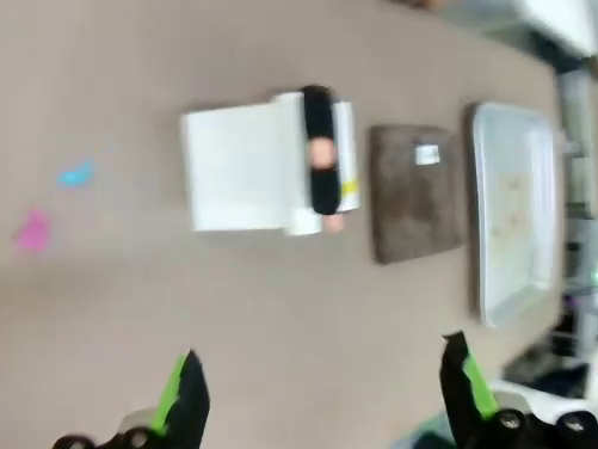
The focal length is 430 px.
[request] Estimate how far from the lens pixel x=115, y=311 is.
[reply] about 332 millimeters
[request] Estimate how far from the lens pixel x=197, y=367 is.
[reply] about 132 millimeters
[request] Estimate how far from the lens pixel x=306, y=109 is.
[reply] about 258 millimeters
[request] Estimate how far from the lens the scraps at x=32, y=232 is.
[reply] about 289 millimeters
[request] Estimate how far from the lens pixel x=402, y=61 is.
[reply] about 526 millimeters
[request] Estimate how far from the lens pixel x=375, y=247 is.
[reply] about 502 millimeters
